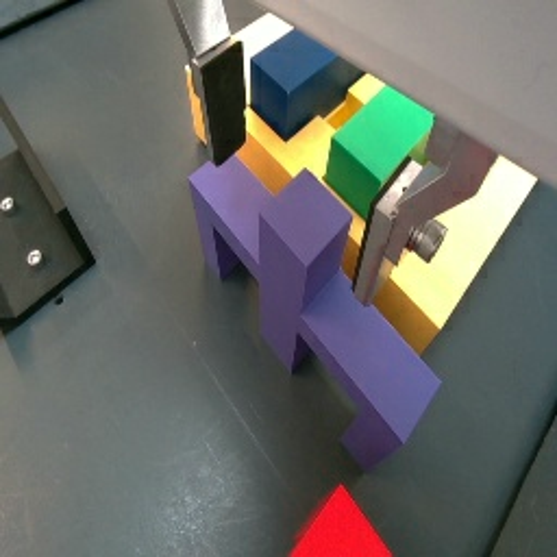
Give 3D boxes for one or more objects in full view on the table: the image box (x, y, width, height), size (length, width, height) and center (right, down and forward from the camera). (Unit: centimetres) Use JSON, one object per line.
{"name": "purple block", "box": [259, 170, 91, 200], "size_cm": [3.0, 3.0, 10.0], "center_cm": [1.0, 0.7, 19.0]}
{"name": "purple block", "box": [300, 272, 140, 198], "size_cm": [6.2, 3.1, 6.7], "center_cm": [4.0, 4.3, 18.9]}

